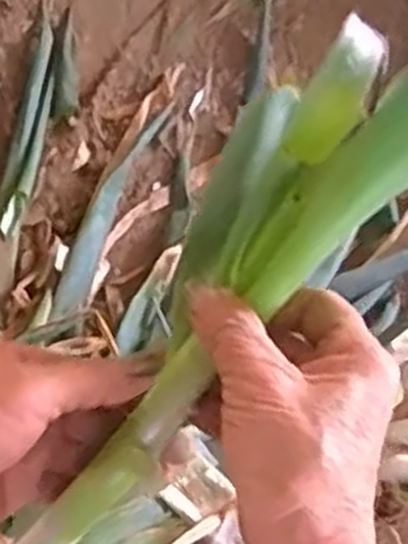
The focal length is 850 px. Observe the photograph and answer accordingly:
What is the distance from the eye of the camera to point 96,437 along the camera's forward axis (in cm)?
39.4

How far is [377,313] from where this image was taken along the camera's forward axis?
0.89 meters

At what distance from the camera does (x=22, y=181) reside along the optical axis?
2.995 feet

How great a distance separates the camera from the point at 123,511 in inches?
24.48

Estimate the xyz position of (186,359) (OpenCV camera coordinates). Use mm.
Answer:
(-7, 39, 371)

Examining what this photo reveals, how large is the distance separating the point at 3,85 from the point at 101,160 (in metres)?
0.15

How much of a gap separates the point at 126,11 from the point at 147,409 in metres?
0.79

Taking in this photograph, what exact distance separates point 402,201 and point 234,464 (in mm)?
693

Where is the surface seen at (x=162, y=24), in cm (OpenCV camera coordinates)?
(-5.2, -28.8, 105.4)

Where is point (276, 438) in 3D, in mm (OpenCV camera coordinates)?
(25, 59, 296)

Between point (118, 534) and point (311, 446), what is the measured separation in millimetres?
358

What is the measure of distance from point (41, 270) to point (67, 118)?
204 millimetres

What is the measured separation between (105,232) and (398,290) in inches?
12.16

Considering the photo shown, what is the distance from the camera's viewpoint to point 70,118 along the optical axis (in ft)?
3.18

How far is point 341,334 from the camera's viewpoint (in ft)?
1.10

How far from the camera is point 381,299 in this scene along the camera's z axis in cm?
89.5

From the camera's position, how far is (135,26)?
105.1 cm

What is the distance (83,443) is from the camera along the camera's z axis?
39.3 cm
